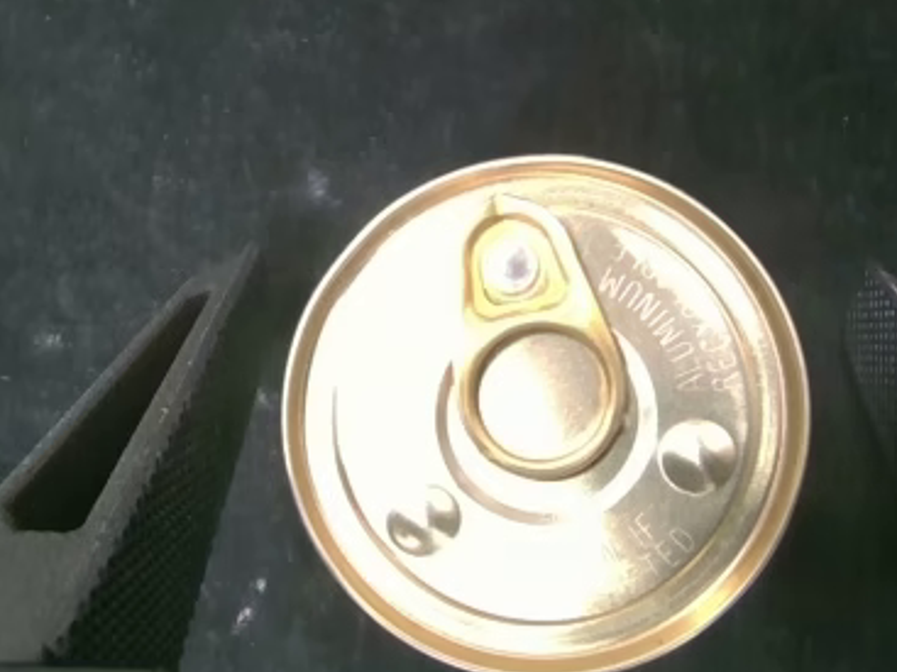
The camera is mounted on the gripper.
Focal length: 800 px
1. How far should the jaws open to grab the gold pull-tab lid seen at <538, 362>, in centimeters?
1.9 centimeters
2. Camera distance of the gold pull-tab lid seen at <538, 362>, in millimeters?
99 millimeters
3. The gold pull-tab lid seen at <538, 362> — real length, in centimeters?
3.4 centimeters
